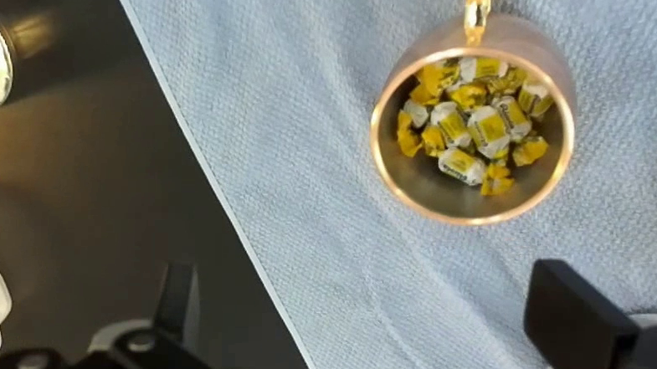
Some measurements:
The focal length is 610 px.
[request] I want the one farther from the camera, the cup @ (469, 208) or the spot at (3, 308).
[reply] the spot at (3, 308)
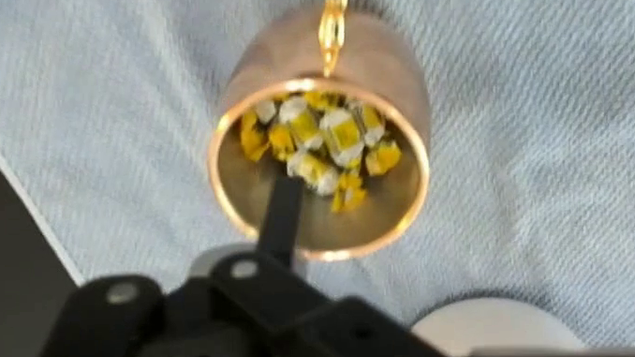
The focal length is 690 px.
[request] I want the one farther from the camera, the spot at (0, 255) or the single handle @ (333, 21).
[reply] the spot at (0, 255)
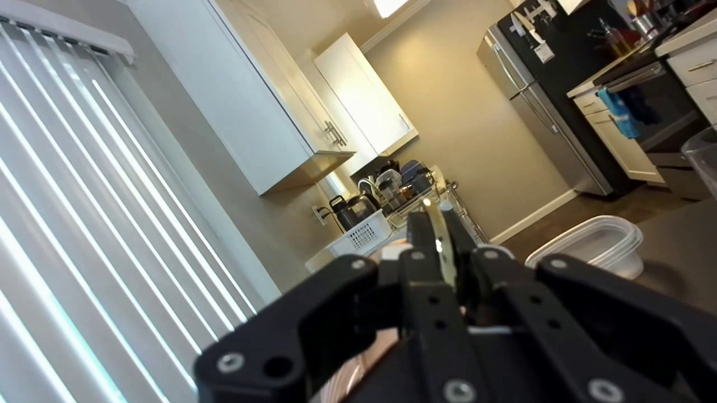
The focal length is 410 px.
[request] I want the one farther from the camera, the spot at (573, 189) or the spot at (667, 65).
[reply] the spot at (573, 189)
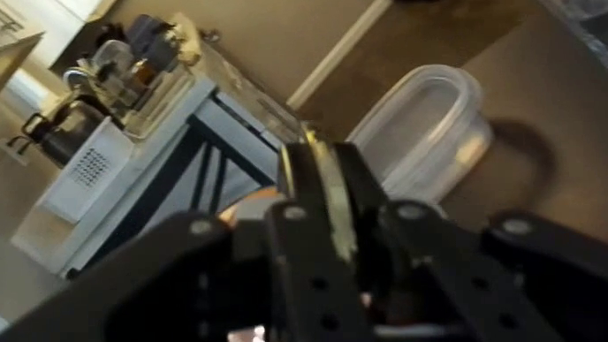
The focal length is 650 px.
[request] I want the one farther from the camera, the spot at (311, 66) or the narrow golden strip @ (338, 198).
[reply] the spot at (311, 66)
